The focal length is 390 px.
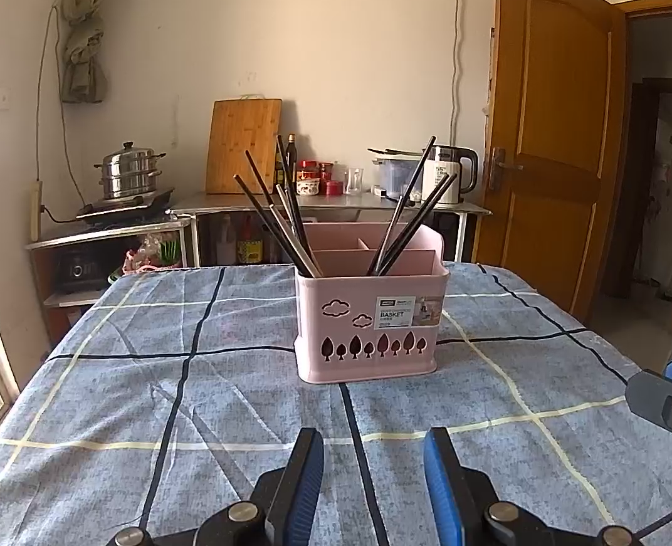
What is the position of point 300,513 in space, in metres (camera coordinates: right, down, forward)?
(-0.010, 0.057, 0.080)

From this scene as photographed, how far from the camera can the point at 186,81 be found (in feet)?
5.08

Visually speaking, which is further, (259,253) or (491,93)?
(259,253)

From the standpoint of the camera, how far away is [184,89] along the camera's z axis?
1560mm

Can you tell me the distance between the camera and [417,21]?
156.6cm

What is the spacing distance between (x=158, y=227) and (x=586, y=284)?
2.00 metres

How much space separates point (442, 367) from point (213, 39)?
1.78 metres

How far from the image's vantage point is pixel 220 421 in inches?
12.13

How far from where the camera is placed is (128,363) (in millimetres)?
391

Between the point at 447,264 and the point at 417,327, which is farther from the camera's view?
the point at 447,264

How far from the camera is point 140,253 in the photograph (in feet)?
4.45

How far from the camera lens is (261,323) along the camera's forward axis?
489mm

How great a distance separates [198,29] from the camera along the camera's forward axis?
147.2cm

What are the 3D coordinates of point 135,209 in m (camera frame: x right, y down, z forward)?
(-0.730, -0.255, 1.265)

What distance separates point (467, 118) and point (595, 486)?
73.12 inches

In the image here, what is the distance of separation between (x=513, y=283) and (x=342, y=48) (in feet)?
4.77

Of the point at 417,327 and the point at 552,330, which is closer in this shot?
the point at 417,327

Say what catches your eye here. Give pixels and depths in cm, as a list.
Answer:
- pink basket [372,320]: 36.6 cm
